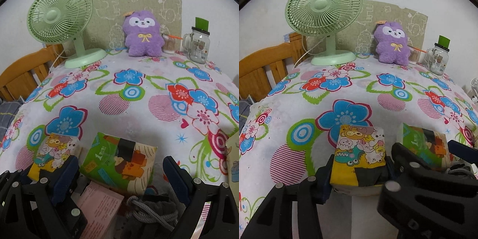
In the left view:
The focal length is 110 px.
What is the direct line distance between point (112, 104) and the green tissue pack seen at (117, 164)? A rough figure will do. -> Around 0.12m
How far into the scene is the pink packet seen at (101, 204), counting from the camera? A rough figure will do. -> Around 0.08m
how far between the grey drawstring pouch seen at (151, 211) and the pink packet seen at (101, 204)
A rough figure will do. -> Around 0.05m
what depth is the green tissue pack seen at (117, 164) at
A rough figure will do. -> Around 0.11m
